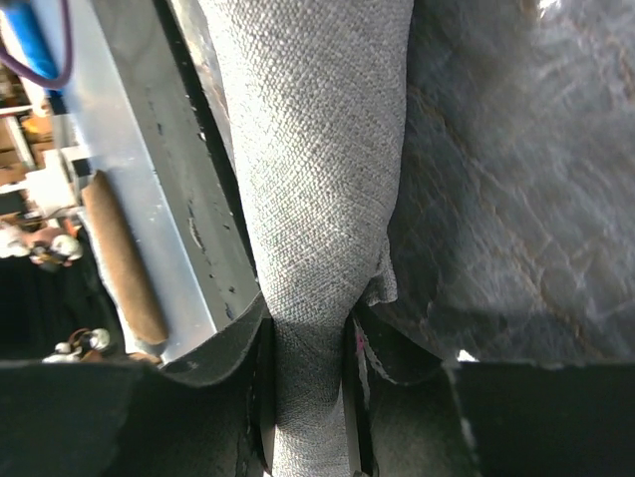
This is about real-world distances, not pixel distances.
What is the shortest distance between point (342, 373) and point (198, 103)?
17.3 centimetres

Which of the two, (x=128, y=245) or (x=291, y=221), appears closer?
(x=291, y=221)

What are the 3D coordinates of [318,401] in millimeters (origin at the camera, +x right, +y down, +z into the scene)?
(0, 47, 111)

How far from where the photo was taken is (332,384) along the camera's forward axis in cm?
11.1

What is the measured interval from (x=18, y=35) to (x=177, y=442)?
2.431ft

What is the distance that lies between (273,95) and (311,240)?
3.3 cm

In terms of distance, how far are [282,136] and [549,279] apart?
7.0 cm

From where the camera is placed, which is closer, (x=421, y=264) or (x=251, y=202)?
(x=251, y=202)

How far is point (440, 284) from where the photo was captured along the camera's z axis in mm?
118

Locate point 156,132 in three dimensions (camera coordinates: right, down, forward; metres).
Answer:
(-0.120, -0.079, 0.287)

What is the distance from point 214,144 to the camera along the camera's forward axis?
0.223 m

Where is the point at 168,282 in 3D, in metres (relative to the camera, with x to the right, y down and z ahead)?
(-0.164, 0.049, 0.428)

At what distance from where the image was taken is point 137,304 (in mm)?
524

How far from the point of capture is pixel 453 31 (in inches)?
3.53

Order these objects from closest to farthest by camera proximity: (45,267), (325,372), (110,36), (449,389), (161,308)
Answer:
(449,389) → (325,372) → (110,36) → (161,308) → (45,267)

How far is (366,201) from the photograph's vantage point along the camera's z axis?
9.0 centimetres

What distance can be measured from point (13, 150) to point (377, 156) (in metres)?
3.454

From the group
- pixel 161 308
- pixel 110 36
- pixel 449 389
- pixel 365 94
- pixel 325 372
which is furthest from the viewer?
pixel 161 308

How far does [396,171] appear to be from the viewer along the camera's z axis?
0.096m

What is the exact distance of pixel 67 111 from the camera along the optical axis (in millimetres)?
633

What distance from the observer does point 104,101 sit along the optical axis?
405 millimetres

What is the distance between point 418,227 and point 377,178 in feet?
0.113

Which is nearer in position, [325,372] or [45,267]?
[325,372]
